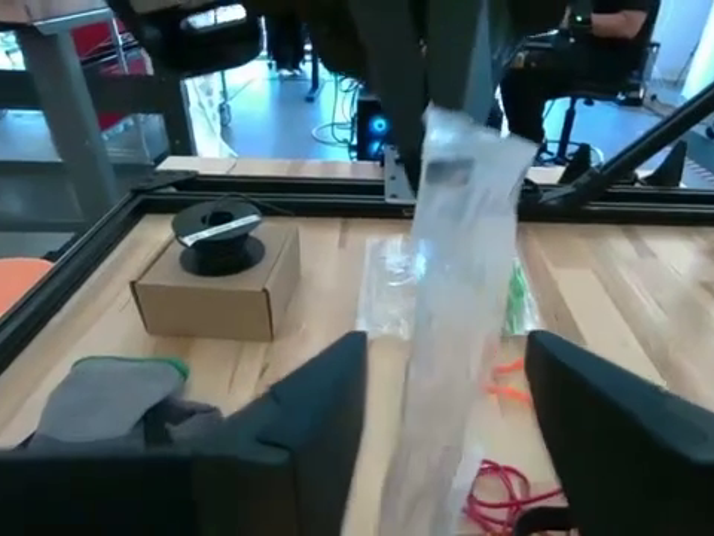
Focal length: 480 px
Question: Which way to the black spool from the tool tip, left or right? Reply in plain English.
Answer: For the black spool, it's left.

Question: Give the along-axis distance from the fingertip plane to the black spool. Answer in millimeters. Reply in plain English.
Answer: 260 millimeters more.

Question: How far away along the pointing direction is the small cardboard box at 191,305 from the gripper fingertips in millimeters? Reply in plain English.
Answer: Approximately 242 millimeters.

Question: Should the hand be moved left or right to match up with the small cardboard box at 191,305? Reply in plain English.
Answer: Easy: left.

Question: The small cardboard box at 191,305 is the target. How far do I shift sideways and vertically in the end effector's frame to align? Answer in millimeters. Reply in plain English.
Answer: It's 178 millimeters to the left and 95 millimeters down.

